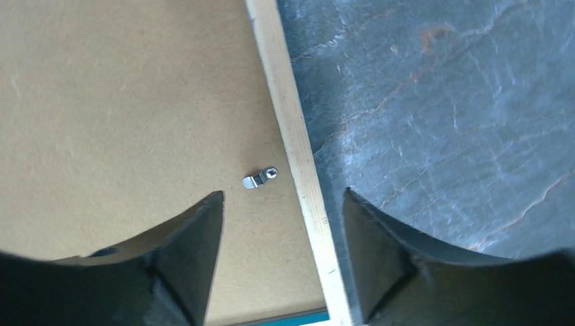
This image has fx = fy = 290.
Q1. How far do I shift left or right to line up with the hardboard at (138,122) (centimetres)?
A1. Best guess: 9.0cm left.

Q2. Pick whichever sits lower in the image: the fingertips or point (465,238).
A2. In the image, point (465,238) appears lower than the fingertips.

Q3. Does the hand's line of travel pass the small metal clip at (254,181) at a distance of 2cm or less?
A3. No

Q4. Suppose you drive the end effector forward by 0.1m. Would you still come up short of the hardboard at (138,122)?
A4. No

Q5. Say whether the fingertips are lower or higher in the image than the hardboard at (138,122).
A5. The fingertips are lower in the image.

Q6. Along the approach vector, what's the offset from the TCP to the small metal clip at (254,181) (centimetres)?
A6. 3.0cm or so.

